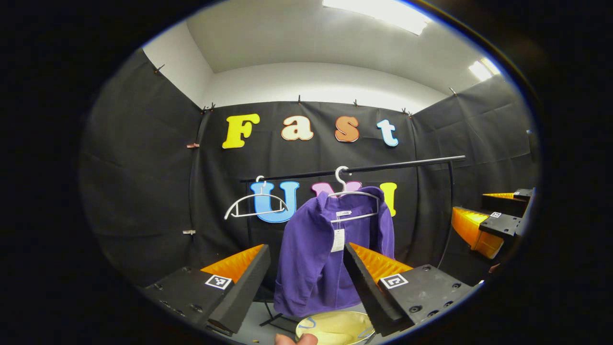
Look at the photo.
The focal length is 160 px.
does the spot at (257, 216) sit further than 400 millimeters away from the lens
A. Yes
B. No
A
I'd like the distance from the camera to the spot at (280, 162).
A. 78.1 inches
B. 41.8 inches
B
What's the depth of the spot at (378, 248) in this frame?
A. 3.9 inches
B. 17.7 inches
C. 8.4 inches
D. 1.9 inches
B
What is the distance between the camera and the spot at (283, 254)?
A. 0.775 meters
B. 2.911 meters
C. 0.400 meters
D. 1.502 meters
C
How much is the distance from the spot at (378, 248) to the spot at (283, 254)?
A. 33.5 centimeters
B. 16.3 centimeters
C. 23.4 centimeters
A
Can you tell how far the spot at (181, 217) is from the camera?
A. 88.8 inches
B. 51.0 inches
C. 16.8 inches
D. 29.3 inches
D
